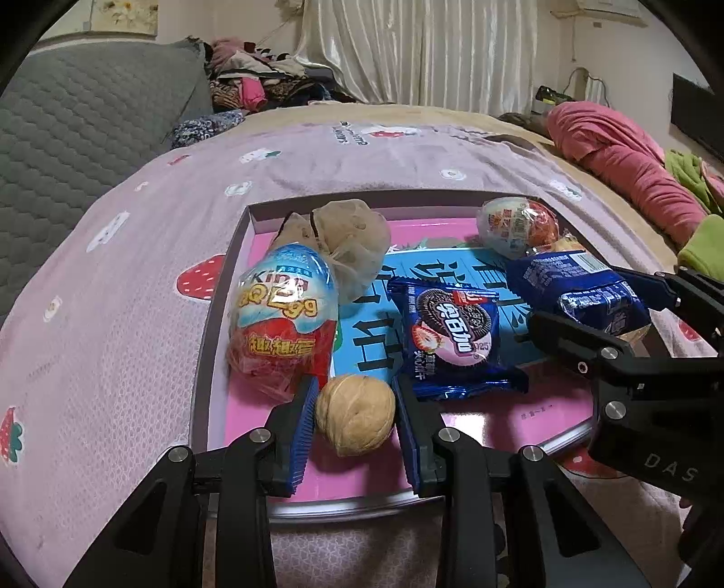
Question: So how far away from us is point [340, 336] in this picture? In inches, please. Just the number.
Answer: 6.4

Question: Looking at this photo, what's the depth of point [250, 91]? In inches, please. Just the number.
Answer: 41.9

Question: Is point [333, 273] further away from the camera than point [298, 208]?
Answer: No.

